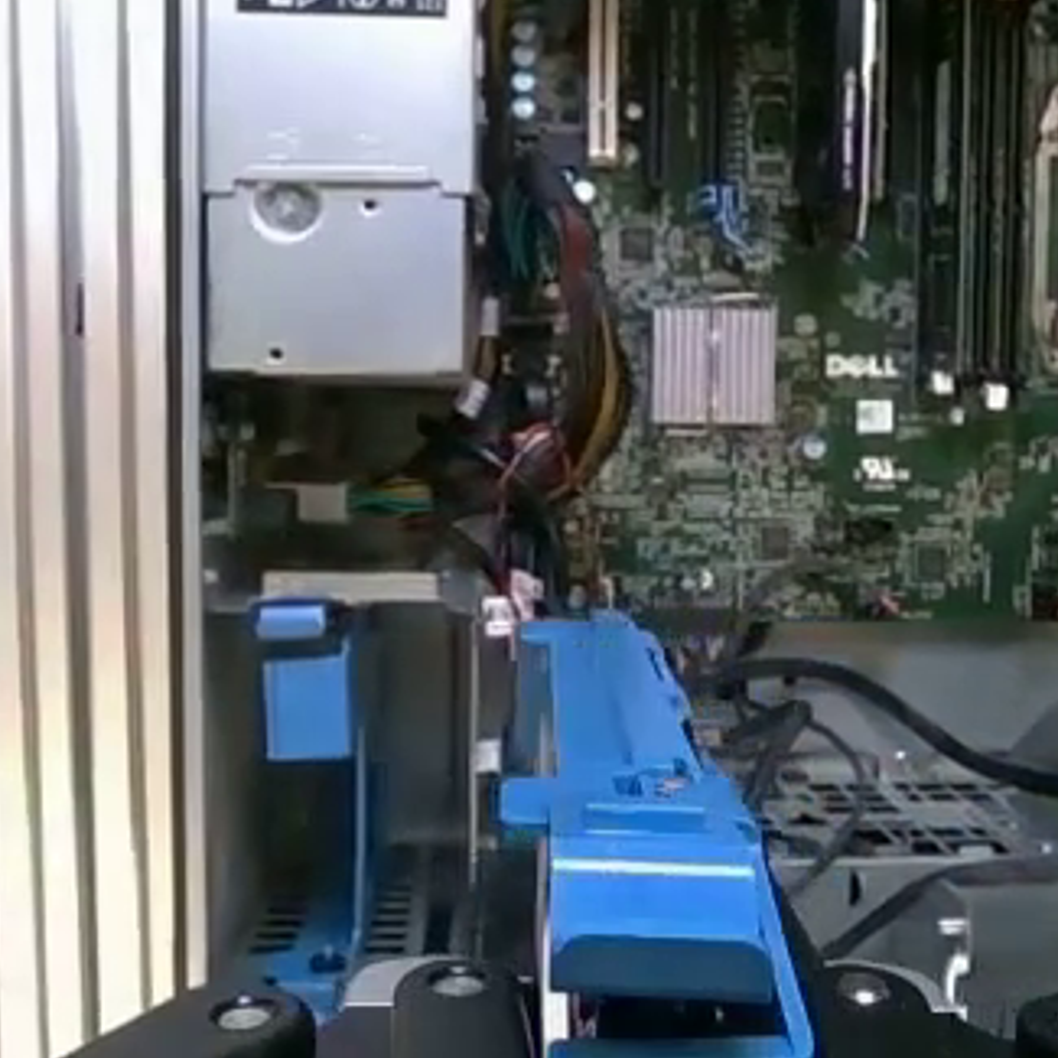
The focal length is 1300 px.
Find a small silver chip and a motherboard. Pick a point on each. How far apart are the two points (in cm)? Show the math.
Small silver chip: pixel (711, 353), depth: about 46.8 cm
Motherboard: pixel (958, 125), depth: about 46.6 cm
Gap in the image plane: about 12.2 cm
Depth gap = 46.8 - 46.6 = 0.2 cm
Total distance = sqrt(gap in the image plane^2 + depth gap^2) = sqrt(12.2^2 + 0.2^2) = 12.2 cm
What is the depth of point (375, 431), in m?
0.414
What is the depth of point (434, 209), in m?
0.320
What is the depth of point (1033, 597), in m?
0.484
